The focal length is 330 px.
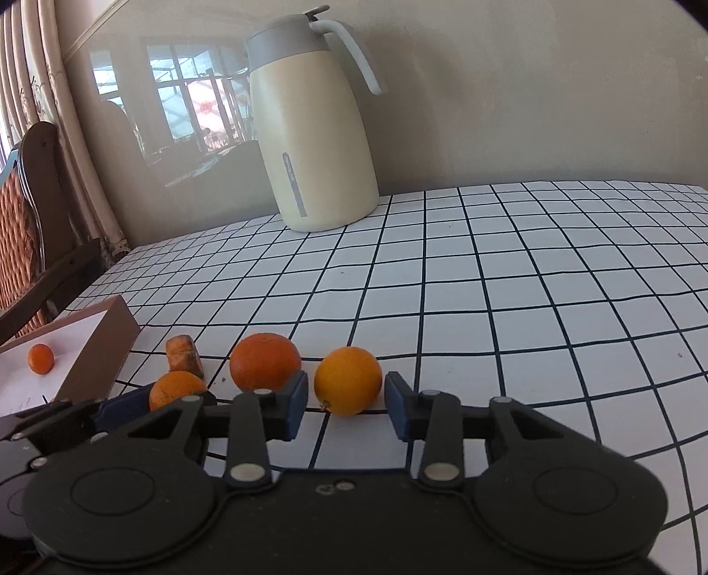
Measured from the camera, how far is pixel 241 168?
1.674ft

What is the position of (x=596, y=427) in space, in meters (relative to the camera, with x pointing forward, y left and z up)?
(0.116, -0.121, -0.061)

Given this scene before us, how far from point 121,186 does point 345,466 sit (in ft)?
2.453

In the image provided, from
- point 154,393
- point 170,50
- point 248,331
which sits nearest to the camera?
point 154,393

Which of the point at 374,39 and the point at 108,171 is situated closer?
the point at 374,39

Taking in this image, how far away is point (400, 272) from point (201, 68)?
48.3 centimetres

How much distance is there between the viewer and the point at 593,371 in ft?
0.466

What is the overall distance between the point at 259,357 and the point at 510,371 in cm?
13.7

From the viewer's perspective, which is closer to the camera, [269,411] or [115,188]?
[269,411]

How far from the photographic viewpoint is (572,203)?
31.2 centimetres

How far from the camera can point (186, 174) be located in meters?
0.537

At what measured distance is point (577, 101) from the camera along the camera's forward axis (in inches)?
12.58

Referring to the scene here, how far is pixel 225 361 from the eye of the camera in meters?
0.233

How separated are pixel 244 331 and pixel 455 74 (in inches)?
16.39

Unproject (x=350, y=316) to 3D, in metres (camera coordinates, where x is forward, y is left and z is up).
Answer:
(0.243, -0.003, -0.012)

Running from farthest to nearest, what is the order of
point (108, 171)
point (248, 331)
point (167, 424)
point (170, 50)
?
point (108, 171)
point (170, 50)
point (248, 331)
point (167, 424)

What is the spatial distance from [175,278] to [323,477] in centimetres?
41.0

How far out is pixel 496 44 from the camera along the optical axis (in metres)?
0.311

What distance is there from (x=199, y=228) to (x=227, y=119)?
0.748 feet

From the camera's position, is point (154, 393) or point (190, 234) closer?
point (154, 393)

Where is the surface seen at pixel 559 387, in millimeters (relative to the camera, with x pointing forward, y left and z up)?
(143, -112, -46)

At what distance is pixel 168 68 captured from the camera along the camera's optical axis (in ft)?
1.366

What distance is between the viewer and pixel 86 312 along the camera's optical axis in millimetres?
280
